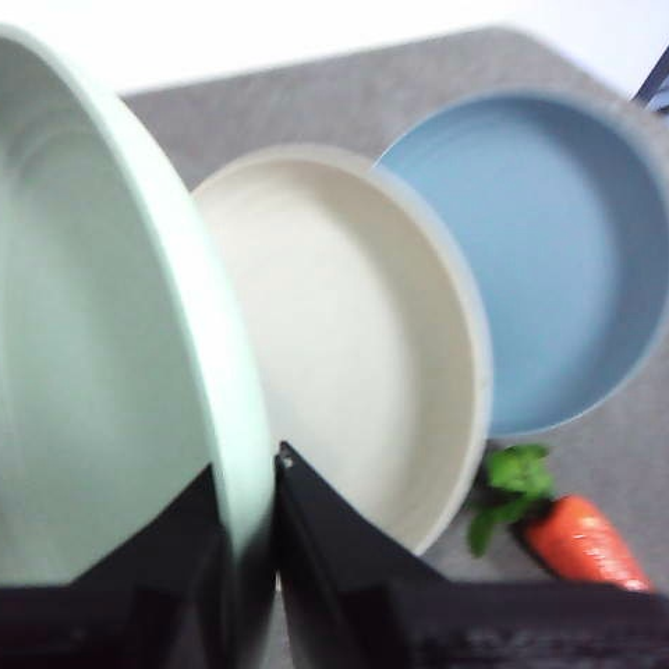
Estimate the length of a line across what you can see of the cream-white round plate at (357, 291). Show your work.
True size ≈ 17.3 cm
Edge pixels: (303, 146), (433, 538)
Apparent size = sqrt((433 - 303)^2 + (538 - 146)^2) = 413 px
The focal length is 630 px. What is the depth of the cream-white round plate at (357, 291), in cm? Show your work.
Depth = focal length * true size / apparent size = 630 * 17.3 / 413 = 26.4 cm
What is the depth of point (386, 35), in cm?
78.4
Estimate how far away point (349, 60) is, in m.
0.739
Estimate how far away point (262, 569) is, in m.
0.103
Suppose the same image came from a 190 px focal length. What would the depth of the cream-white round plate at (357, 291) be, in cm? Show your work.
Depth = focal length * true size / apparent size = 190 * 17.3 / 413 = 8.0 cm
